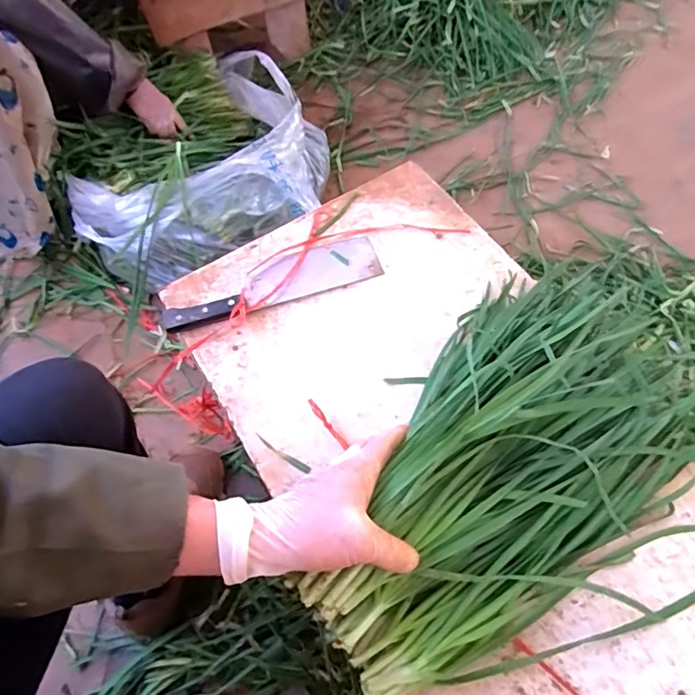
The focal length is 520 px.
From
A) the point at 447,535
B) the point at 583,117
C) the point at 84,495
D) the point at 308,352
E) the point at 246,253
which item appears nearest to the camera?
the point at 84,495

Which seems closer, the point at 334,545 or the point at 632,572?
the point at 334,545

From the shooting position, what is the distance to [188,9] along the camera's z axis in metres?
1.181

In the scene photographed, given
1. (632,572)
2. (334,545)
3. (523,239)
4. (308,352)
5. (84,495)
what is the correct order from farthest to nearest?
1. (523,239)
2. (308,352)
3. (632,572)
4. (334,545)
5. (84,495)

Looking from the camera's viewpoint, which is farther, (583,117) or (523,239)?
(583,117)

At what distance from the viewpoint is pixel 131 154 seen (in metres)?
1.035

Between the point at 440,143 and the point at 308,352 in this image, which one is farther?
the point at 440,143

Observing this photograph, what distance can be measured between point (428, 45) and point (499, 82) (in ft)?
0.703

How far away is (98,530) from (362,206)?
531 mm

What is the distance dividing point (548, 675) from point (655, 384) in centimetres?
30.3

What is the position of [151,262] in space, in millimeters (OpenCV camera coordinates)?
(-363, -158, 971)

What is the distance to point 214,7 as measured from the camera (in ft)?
3.902

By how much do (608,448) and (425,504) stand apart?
0.629 ft

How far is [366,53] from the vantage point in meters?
1.387

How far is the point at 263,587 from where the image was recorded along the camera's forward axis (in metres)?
0.789

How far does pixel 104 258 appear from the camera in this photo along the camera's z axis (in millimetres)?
999

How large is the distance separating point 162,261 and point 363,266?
1.534 ft

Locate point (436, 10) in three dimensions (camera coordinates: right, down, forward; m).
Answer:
(0.229, -0.863, 1.344)

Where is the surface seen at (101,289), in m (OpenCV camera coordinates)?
(-0.515, -0.122, 1.097)

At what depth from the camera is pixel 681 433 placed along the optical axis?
0.537 metres

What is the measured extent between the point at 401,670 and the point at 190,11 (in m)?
1.337

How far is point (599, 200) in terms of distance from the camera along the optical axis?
1.139 metres

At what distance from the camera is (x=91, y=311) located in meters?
1.083
